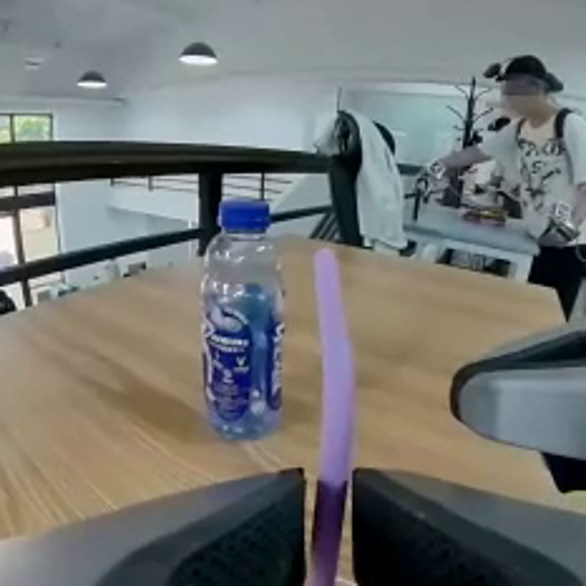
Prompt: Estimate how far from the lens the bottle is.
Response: 29.0 cm.

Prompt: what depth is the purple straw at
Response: 10.2 cm.

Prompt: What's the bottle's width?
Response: 6.3 cm.

